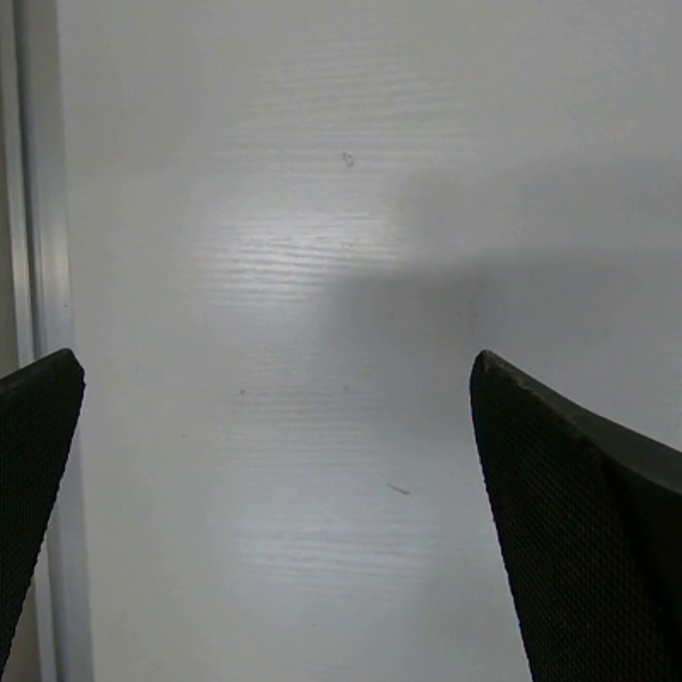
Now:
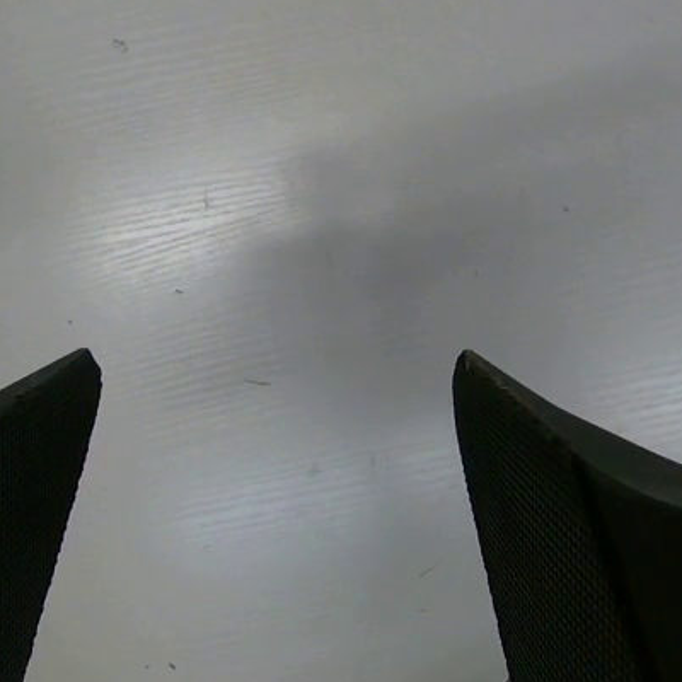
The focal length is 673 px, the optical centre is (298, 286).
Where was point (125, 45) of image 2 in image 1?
[350, 159]
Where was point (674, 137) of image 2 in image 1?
out of view
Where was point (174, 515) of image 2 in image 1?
[292, 589]
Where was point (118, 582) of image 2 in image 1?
[226, 634]
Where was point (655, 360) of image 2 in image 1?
out of view
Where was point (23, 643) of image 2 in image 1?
on the gripper
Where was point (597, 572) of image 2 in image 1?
on the gripper
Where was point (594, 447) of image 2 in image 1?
on the gripper
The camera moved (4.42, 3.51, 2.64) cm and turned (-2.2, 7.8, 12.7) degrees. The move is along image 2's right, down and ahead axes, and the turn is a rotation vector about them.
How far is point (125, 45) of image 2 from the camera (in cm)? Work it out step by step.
In image 1: (350, 159)
Lens distortion: small
Without the rotation = (350, 159) rotated by (2.2, -7.8, -12.7) degrees = (227, 134)
Disparity in x = 227 - 125 = 102 px
Pixels from centre = 227 - 298 = -71 px
Depth = (focal length * move right - pixels from centre * move ahead) / disparity = (673 * 4.42 - (-71) * 2.64) / 102 = (2974.66 - (-187.44)) / 102 = 3162.1 / 102 = 31.0 cm
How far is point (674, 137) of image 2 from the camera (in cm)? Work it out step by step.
In image 1: out of view, so can't triangulate
Depth by eye ~ 30.3 cm
